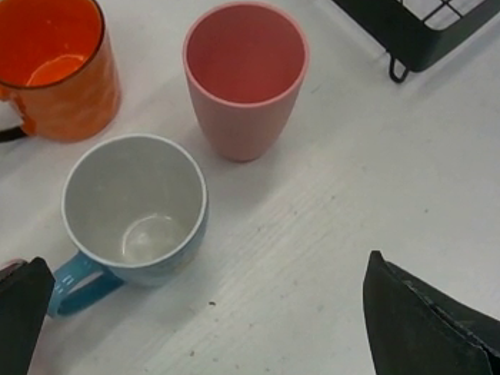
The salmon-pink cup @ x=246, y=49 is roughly 7.6 cm across.
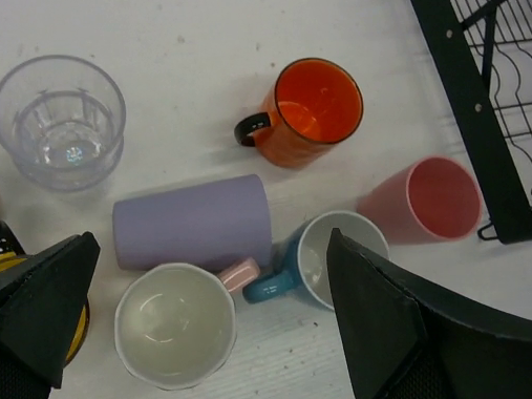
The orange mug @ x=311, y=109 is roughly 11.1 cm across.
